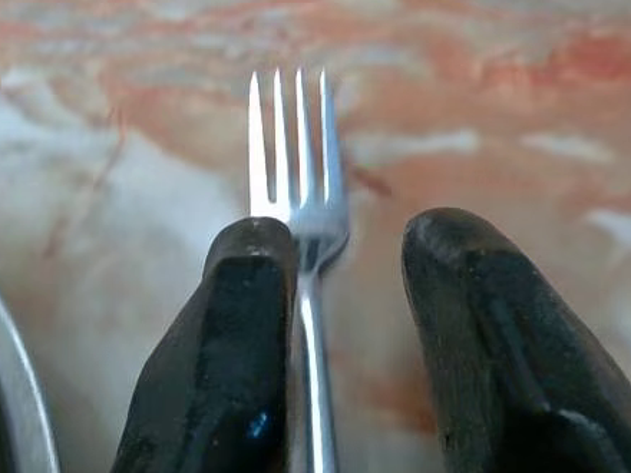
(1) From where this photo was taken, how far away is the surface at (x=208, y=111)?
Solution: From the lens, the surface at (x=208, y=111) is about 6.5 in away.
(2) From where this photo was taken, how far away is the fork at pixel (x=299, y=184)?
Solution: From the lens, the fork at pixel (x=299, y=184) is about 5.7 in away.
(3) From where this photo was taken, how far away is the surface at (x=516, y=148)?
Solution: From the lens, the surface at (x=516, y=148) is about 6.3 in away.
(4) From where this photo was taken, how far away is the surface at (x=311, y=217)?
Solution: From the lens, the surface at (x=311, y=217) is about 5.4 in away.
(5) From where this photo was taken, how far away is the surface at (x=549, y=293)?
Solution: From the lens, the surface at (x=549, y=293) is about 2.9 in away.
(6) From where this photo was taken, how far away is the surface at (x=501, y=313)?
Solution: From the lens, the surface at (x=501, y=313) is about 2.7 in away.
